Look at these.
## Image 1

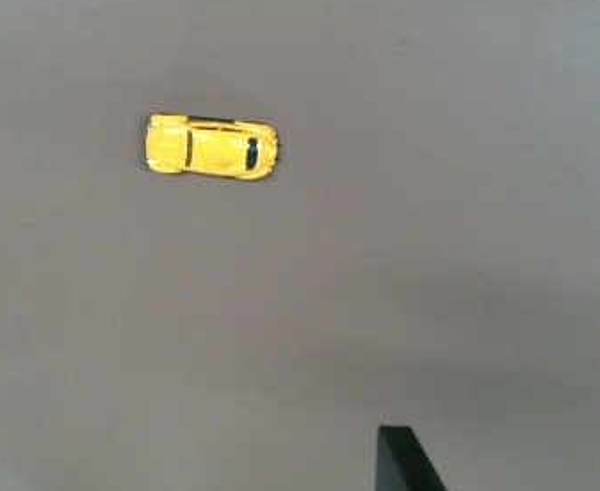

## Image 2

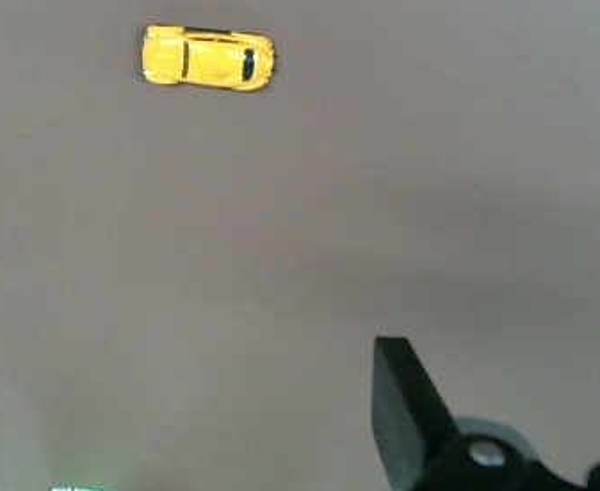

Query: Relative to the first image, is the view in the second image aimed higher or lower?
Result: lower
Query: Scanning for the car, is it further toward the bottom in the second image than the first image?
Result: no
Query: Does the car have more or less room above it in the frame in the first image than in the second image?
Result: more
